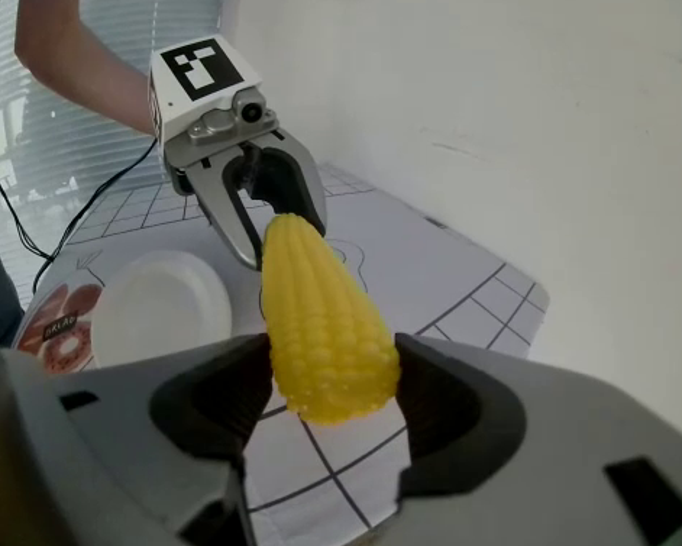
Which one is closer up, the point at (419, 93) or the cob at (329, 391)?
The closer one is the cob at (329, 391).
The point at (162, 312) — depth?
It's 6.5 inches away.
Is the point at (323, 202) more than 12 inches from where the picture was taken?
no
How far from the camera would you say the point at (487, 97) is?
8.2 inches from the camera.
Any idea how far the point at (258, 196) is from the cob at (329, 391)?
The distance is about 8.7 inches.
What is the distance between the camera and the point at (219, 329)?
It's about 6.3 inches away.
